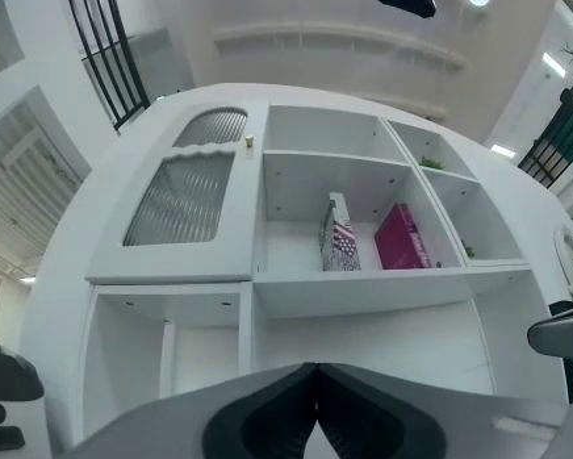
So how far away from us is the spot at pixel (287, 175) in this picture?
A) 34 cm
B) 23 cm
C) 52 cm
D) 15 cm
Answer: C
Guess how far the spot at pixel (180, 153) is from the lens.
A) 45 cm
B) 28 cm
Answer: A
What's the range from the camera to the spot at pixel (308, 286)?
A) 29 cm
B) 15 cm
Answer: A
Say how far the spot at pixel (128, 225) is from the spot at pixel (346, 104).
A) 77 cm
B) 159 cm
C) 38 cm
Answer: B
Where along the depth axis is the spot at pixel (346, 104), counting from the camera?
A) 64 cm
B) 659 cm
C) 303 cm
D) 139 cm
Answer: D
